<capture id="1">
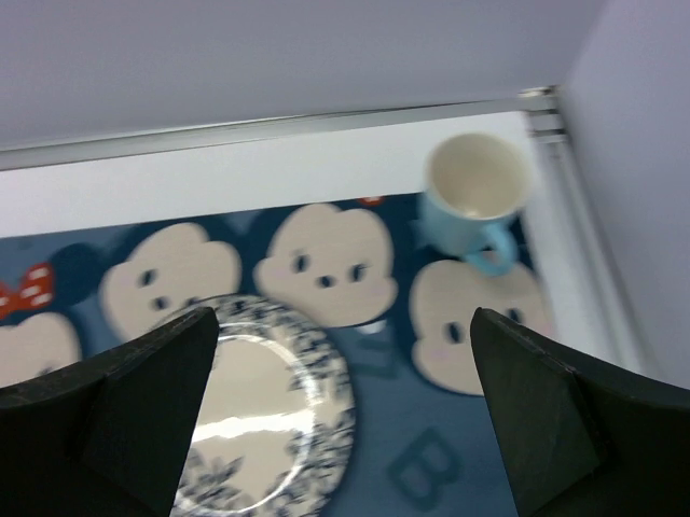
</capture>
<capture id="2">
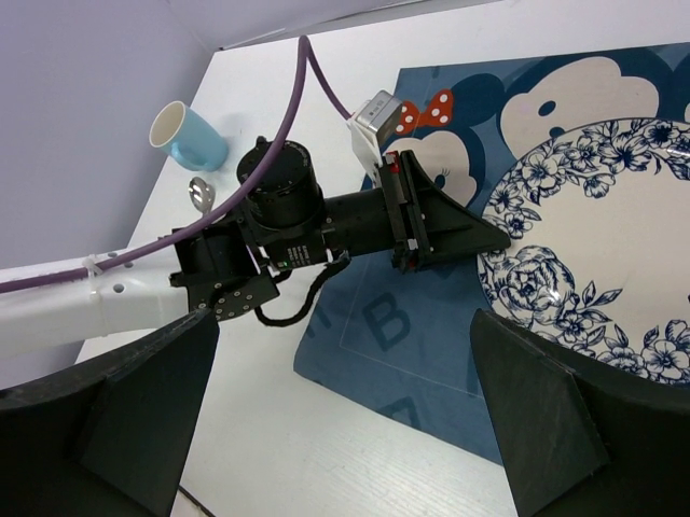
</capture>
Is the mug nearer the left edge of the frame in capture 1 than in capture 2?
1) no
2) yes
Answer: 1) no
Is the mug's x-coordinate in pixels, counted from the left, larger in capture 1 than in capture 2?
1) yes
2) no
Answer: 1) yes
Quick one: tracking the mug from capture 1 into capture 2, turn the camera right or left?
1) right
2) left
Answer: 2) left
